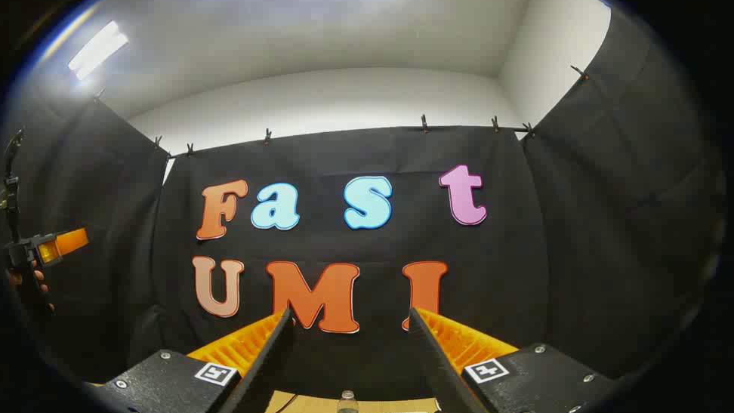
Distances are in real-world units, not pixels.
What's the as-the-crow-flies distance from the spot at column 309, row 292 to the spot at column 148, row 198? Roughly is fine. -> 89 centimetres
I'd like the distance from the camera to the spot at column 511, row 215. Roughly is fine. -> 79 centimetres
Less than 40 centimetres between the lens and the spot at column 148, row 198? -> no
